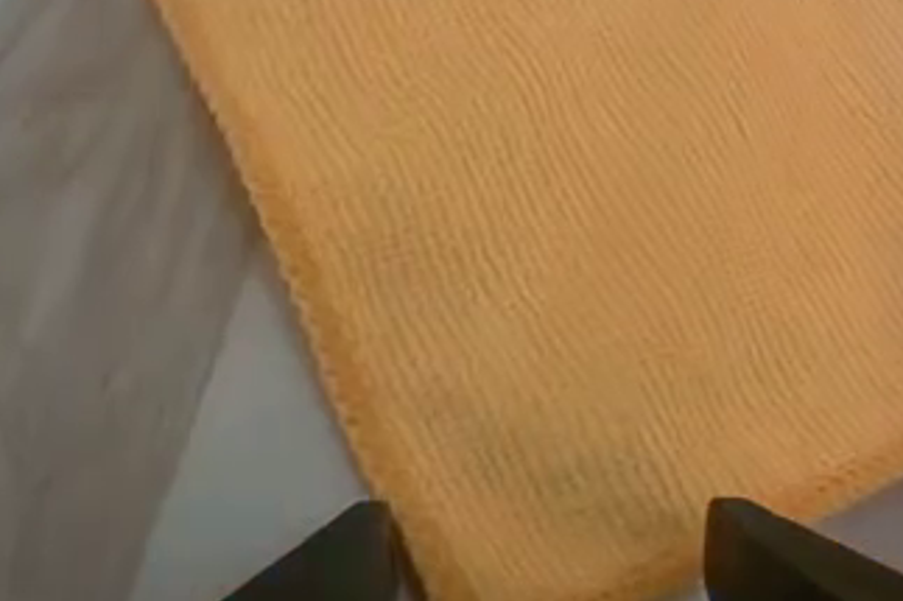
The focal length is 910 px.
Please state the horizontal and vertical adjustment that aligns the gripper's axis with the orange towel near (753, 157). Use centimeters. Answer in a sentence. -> Go 3.4 centimetres to the right and 3.8 centimetres up.
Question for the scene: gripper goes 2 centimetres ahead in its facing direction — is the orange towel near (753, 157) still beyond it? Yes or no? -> yes
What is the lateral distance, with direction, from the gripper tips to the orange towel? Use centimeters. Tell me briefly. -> Approximately 3.4 centimetres to the right.
